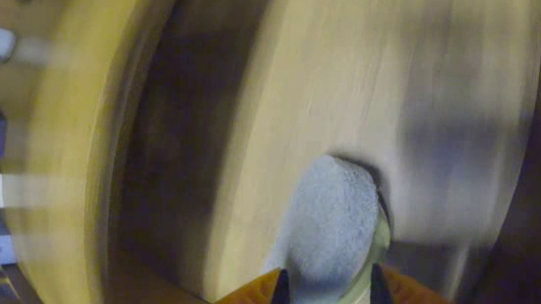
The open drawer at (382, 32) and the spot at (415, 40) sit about 2.4 centimetres from each other.
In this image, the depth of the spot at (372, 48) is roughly 19.6 centimetres.
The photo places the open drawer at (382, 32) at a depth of 19.3 centimetres.
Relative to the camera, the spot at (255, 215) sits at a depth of 22.9 centimetres.
